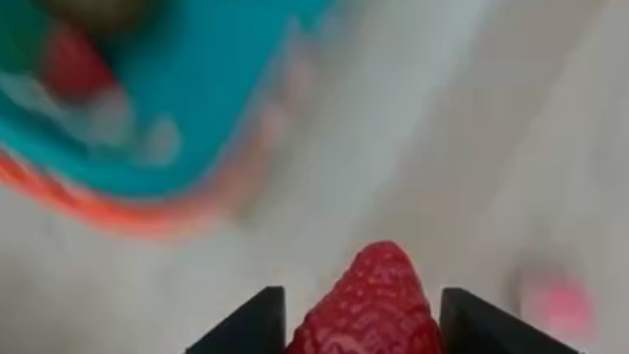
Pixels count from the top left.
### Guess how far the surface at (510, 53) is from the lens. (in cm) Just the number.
25.4

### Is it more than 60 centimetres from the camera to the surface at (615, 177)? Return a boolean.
False

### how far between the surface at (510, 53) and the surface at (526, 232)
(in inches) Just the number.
3.4

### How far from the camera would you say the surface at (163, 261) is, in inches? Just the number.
10.1

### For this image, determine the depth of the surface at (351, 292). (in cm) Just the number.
9.7

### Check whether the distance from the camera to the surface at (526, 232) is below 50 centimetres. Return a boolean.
True

